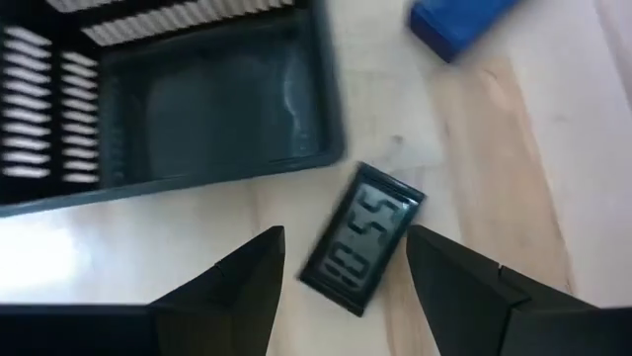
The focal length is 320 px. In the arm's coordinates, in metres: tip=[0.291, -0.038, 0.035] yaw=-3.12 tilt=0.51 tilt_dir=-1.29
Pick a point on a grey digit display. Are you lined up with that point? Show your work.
Grey digit display: at (360, 240)
Spot straight below the gripper: (353, 234)
Offset right in the image ≈ 0.003 m
Offset up in the image ≈ -0.003 m
Image right, in the arm's axes = (cos(yaw), sin(yaw)) = (cos(-3.12), sin(-3.12)) = (-1.000, -0.022)
Image up, in the arm's axes = (-sin(yaw), cos(yaw)) = (0.022, -1.000)
Move = offset right × image right + offset up × image up = 0.003 × (-1.000, -0.022) + (-0.003) × (0.022, -1.000) = (-0.003, 0.003) m
New position = tip + move = (0.291, -0.038) + (-0.003, 0.003) = (0.288, -0.035) m
Distance to move = √((-0.003)² + 0.003²) = 0.004 m
Lined up (within 0.02 m)? 0.004 < 0.02, so yes
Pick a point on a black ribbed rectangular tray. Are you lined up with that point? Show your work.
Black ribbed rectangular tray: at (207, 109)
Spot straight below the gripper: (353, 234)
Offset right in the image ≈ -0.079 m
Offset up in the image ≈ 0.068 m
Image right, in the arm's axes = (cos(yaw), sin(yaw)) = (cos(-3.12), sin(-3.12)) = (-1.000, -0.022)
Image up, in the arm's axes = (-sin(yaw), cos(yaw)) = (0.022, -1.000)
Move = offset right × image right + offset up × image up = -0.079 × (-1.000, -0.022) + 0.068 × (0.022, -1.000) = (0.080, -0.066) m
New position = tip + move = (0.291, -0.038) + (0.080, -0.066) = (0.371, -0.104) m
Distance to move = √(0.080² + (-0.066)²) = 0.104 m
Lined up (within 0.02 m)? 0.104 ≥ 0.02, so no
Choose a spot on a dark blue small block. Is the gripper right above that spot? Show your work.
Dark blue small block: at (456, 22)
Spot straight below the gripper: (353, 234)
Offset right in the image ≈ 0.050 m
Offset up in the image ≈ 0.097 m
Image right, in the arm's axes = (cos(yaw), sin(yaw)) = (cos(-3.12), sin(-3.12)) = (-1.000, -0.022)
Image up, in the arm's axes = (-sin(yaw), cos(yaw)) = (0.022, -1.000)
Move = offset right × image right + offset up × image up = 0.050 × (-1.000, -0.022) + 0.097 × (0.022, -1.000) = (-0.048, -0.098) m
New position = tip + move = (0.291, -0.038) + (-0.048, -0.098) = (0.243, -0.136) m
Distance to move = √((-0.048)² + (-0.098)²) = 0.109 m
Lined up (within 0.02 m)? 0.109 ≥ 0.02, so no
